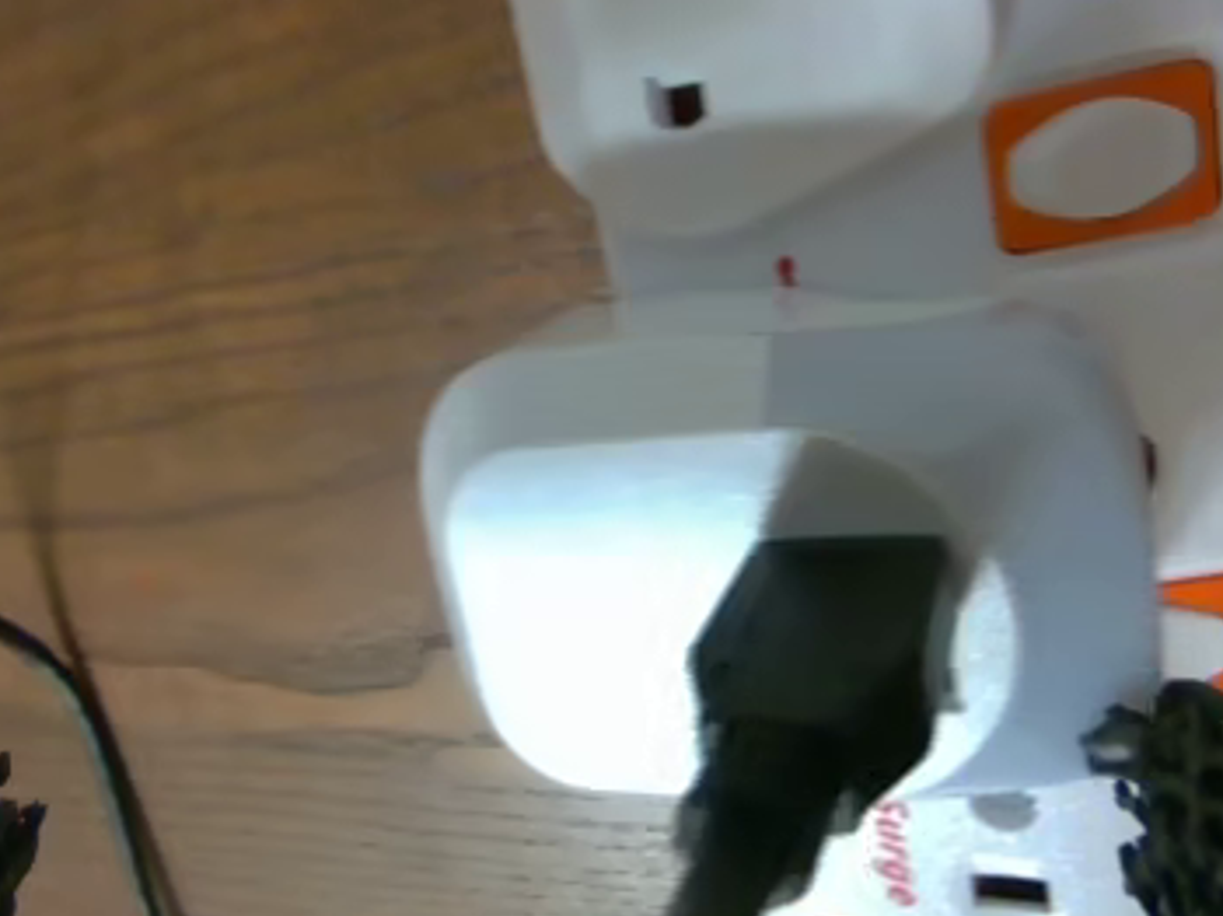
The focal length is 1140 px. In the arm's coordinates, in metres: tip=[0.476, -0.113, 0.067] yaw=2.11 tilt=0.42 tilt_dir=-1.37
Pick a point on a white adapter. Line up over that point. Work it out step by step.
White adapter: pixel (613, 585)
Spot straight below the gripper: (597, 703)
Error right in the image ≈ 0.002 m
Error up in the image ≈ 0.014 m
Image right, in the arm's axes = (cos(yaw), sin(yaw)) = (cos(2.11), sin(2.11)) = (-0.513, 0.858)
Image up, in the arm's axes = (-sin(yaw), cos(yaw)) = (-0.858, -0.513)
Move = error right * image right + error up * image up = 0.002 * (-0.513, 0.858) + 0.014 * (-0.858, -0.513) = (-0.013, -0.005) m
Goal = tip + move = (0.476, -0.113) + (-0.013, -0.005) = (0.463, -0.118) m
Length of the move = sqrt((-0.013)^2 + (-0.005)^2) = 0.014 m
Lined up before moving (within 0.02 m)? 0.014 < 0.02, so yes
